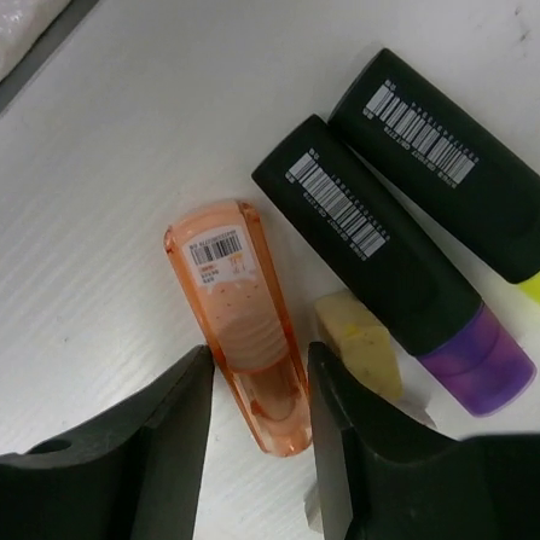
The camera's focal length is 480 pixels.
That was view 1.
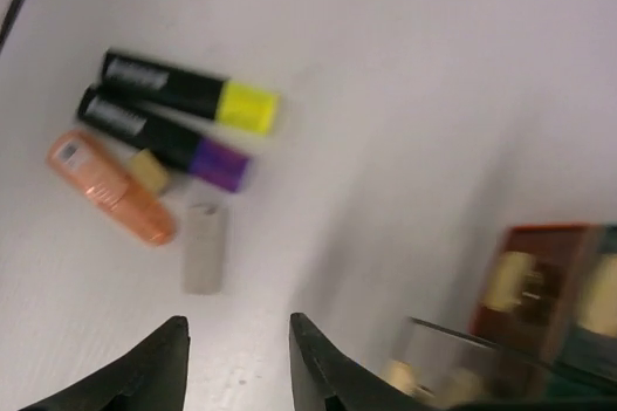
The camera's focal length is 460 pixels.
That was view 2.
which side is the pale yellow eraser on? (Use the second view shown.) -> left
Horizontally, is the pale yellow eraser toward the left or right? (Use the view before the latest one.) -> right
